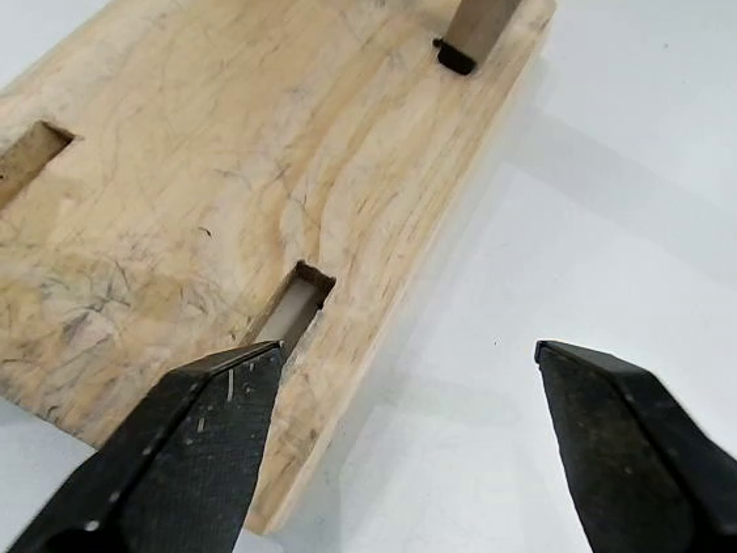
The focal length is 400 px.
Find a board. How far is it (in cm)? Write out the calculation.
Pixel: (214, 139)
Opposite edges: (33, 68), (413, 271)
Span in pixels = √((413 - 33)² + (271 - 68)²) = 431 px
Real span ≈ 14.8 cm
Distance from the camera = focal length · real span / span in pixels = 400 · 14.8 / 431 = 13.7 cm
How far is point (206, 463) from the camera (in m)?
0.067
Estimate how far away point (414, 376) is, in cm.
13.9
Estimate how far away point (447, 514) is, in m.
0.128
